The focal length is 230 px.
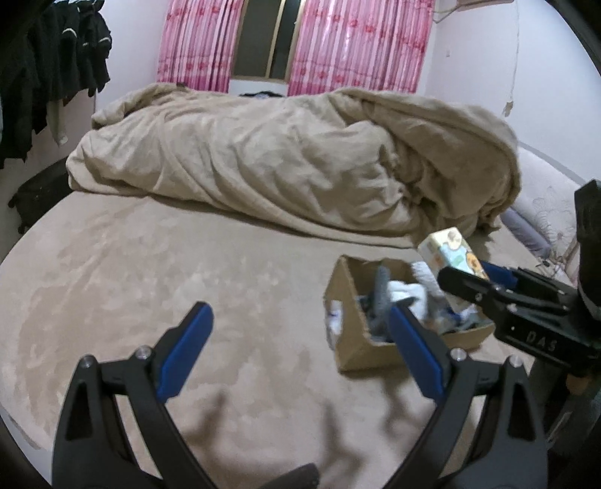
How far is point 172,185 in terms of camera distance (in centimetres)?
38.7

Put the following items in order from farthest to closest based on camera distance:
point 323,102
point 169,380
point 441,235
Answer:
point 323,102 → point 441,235 → point 169,380

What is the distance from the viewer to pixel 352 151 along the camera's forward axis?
370mm

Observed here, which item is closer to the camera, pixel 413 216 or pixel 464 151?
pixel 464 151

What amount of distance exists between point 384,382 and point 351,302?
0.106 m

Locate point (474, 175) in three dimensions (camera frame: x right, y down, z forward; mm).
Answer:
(337, -129, 334)

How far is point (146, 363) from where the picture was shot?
6.3 cm

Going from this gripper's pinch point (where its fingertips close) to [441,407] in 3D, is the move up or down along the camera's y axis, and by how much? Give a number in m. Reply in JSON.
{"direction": "down", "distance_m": 0.016}

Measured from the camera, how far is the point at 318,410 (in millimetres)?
178

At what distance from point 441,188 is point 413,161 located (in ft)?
0.286

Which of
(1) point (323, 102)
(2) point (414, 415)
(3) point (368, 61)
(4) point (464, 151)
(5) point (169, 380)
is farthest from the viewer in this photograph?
(3) point (368, 61)

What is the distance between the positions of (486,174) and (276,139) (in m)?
0.414

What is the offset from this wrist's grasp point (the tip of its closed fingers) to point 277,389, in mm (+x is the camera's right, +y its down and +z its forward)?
(-20, 106, 59)

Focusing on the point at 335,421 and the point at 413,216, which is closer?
the point at 335,421

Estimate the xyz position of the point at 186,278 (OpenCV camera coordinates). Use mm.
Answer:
(-151, 48, 280)

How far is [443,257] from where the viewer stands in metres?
0.146

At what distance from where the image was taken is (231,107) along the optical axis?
52.9 centimetres

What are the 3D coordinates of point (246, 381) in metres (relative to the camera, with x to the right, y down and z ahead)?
(-0.050, 0.133, 0.190)

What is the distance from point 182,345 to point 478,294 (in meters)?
0.169

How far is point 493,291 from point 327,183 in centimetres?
31.7

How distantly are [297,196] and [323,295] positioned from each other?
179mm

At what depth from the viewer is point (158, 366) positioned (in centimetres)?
6.4

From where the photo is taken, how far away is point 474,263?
14.4 cm

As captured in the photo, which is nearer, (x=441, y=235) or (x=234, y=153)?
(x=441, y=235)

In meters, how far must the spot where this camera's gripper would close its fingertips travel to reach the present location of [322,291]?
0.185

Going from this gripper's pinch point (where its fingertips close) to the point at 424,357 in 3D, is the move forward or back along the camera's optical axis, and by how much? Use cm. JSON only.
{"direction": "back", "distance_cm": 5.7}

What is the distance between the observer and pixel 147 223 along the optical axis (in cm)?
35.3
